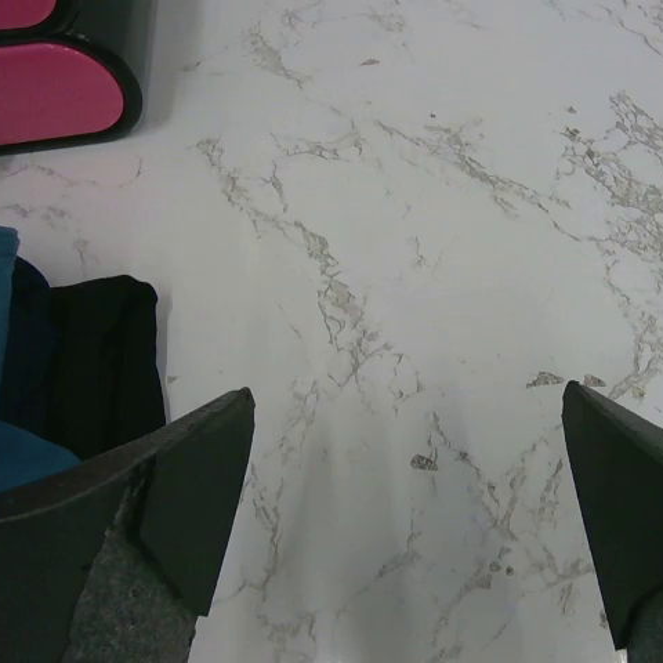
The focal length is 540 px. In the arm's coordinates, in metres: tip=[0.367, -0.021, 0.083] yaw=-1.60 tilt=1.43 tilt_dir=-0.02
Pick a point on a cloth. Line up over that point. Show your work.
Cloth: pixel (105, 392)
Where the gripper would land: (413, 478)
Error right in the image ≈ -0.115 m
Error up in the image ≈ 0.026 m
Image right, in the arm's axes = (cos(yaw), sin(yaw)) = (cos(-1.60), sin(-1.60)) = (-0.029, -1.000)
Image up, in the arm's axes = (-sin(yaw), cos(yaw)) = (1.000, -0.029)
Move = error right × image right + error up × image up = -0.115 × (-0.029, -1.000) + 0.026 × (1.000, -0.029) = (0.029, 0.114) m
New position = tip + move = (0.367, -0.021) + (0.029, 0.114) = (0.396, 0.093) m
Distance to move = √(0.029² + 0.114²) = 0.118 m
Already lined up (within 0.02 m)? 0.118 ≥ 0.02, so no
